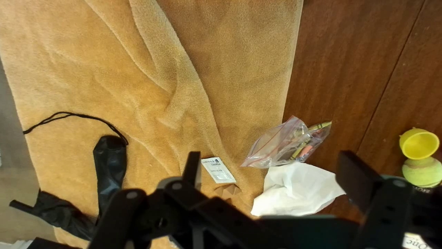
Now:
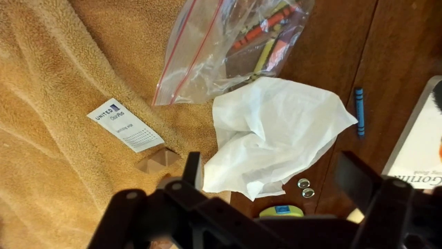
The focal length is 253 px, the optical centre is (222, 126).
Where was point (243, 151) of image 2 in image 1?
[277, 195]
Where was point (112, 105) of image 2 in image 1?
[215, 159]
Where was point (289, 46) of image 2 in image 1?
[313, 149]
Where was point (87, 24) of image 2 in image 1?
[215, 121]
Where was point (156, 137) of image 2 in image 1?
[232, 178]
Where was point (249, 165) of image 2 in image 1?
[279, 204]
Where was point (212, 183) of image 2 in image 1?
[256, 210]
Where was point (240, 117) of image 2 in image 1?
[280, 178]
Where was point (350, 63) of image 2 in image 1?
hidden
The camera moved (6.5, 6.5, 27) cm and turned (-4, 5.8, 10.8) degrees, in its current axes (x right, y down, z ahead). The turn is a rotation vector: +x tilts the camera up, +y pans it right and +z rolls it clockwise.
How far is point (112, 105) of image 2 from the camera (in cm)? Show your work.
Match in image 1: (215, 159)
Lens distortion: small
Corrected for the turn = (215, 159) rotated by (4, -5.8, -10.8) degrees = (194, 145)
Shift in x = 194 - 112 = 82 px
Pixels from centre = 194 - 222 = -28 px
Depth = (focal length · move right - pixels from centre · move ahead) / shift = (253 · 6.5 - (-28) · 27) / 82 = (1644.5 - (-756)) / 82 = 2400.5 / 82 = 29.3 cm
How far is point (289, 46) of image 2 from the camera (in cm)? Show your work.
Match in image 1: (313, 149)
Lens distortion: small
Corrected for the turn = (313, 149) rotated by (4, -5.8, -10.8) degrees = (286, 116)
Shift in y = 116 - 46 = 70 px
Pixels from centre = 116 - 126 = -10 px
Depth = (focal length · move down - pixels from centre · move ahead) / shift = (253 · 6.5 - (-10) · 27) / 70 = (1644.5 - (-270)) / 70 = 1914.5 / 70 = 27.4 cm
